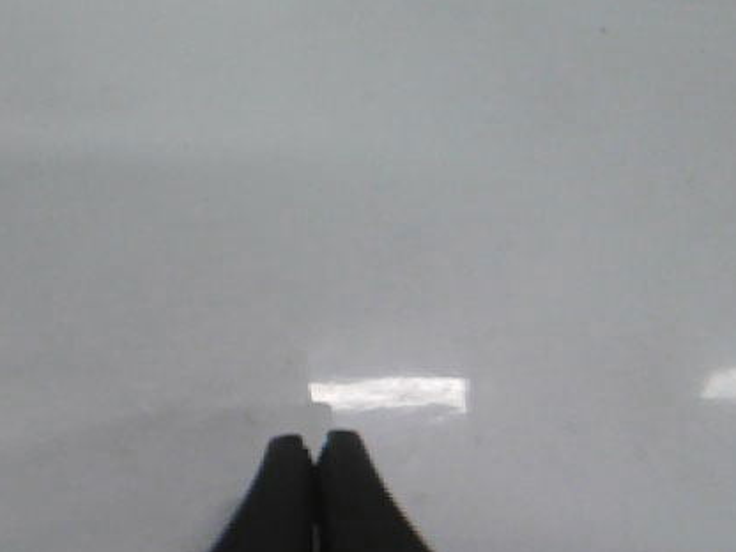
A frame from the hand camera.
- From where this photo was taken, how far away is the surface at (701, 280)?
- The camera is separated from the surface at (701, 280) by 0.161 metres.
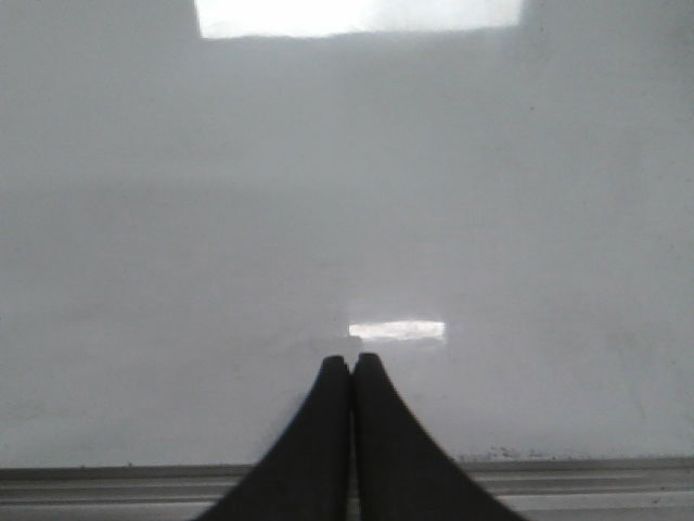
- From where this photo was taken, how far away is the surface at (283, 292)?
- The camera is separated from the surface at (283, 292) by 0.151 metres.
